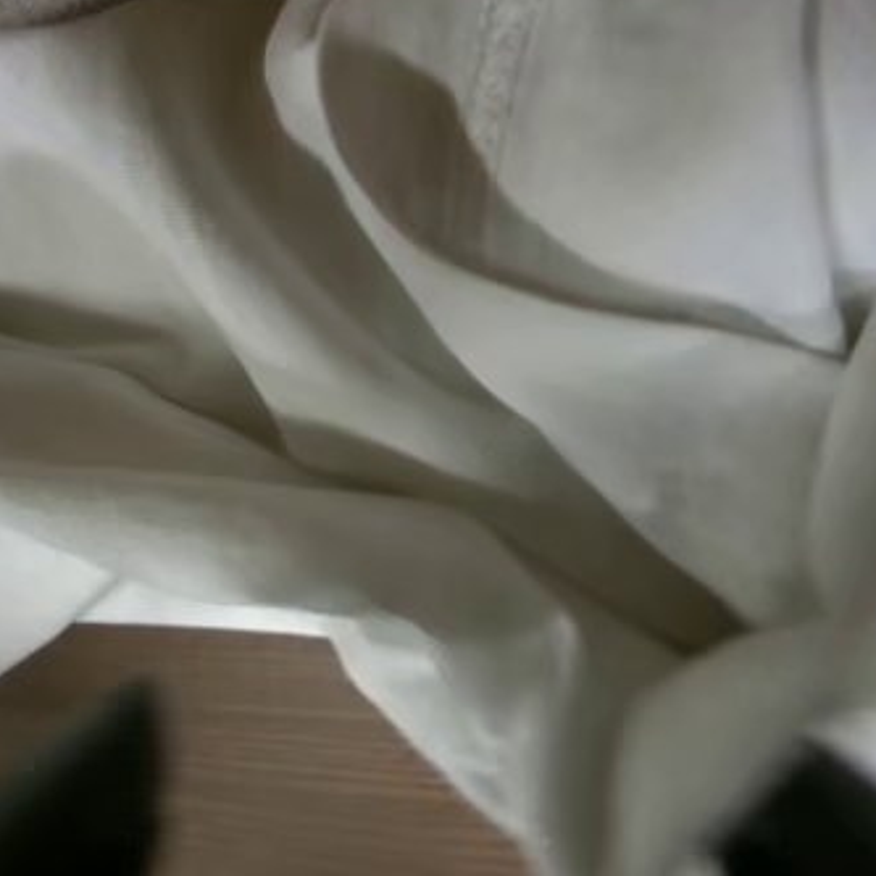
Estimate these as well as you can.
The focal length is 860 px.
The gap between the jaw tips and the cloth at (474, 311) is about five centimetres.
